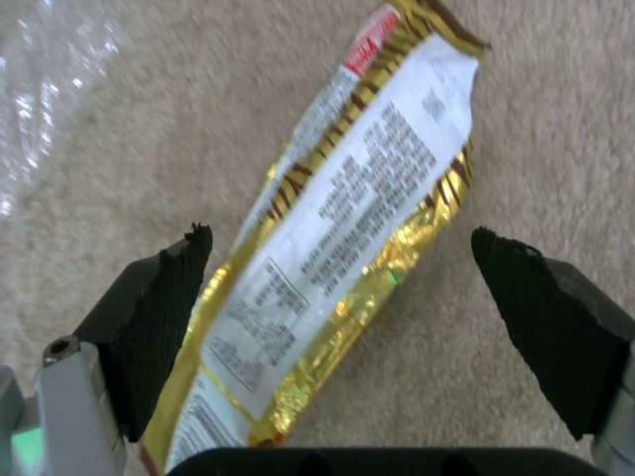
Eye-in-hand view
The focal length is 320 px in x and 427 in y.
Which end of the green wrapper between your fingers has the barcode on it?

The wrapper between your fingers is gold and white with dark stripes, not green, and its barcode is at the end nearest the bottom of the photo.

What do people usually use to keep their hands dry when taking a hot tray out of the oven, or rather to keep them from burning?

Oven gloves

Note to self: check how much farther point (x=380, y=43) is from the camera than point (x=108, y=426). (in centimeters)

7.0 cm

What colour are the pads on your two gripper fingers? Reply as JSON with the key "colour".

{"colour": "black"}

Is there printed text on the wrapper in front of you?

Yes, there are several blocks of small printed text on it.

